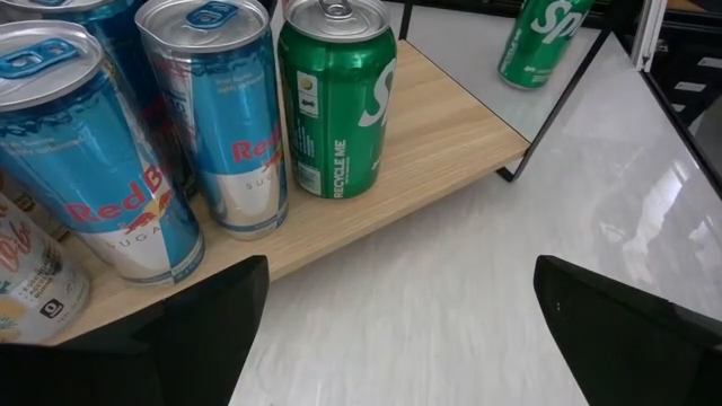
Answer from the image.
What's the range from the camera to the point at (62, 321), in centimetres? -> 19.2 cm
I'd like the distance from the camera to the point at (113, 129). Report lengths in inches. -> 5.4 in
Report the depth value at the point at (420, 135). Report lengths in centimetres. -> 31.4 cm
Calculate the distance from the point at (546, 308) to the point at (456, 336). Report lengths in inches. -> 6.8 in
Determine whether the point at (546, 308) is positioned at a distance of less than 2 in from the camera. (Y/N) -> N
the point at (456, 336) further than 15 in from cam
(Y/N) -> N
